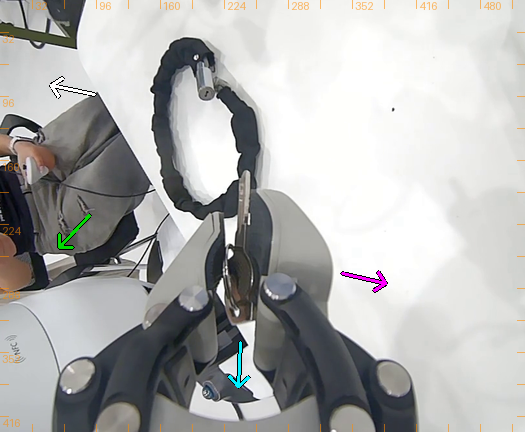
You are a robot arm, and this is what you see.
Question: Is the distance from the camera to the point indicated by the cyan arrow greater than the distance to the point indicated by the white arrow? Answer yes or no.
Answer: No.

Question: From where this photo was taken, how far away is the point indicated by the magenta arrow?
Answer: 288 millimeters.

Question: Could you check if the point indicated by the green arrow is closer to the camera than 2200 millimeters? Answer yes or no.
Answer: Yes.

